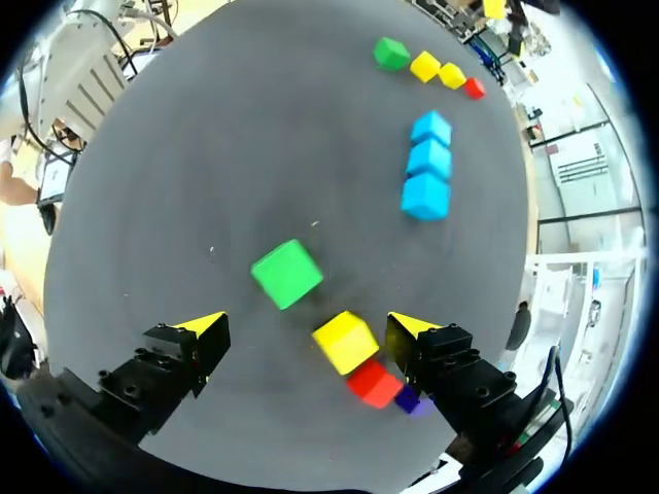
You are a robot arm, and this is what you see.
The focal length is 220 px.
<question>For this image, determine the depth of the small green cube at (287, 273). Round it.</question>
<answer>Around 5 inches</answer>
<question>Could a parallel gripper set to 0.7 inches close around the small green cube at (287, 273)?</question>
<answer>No</answer>
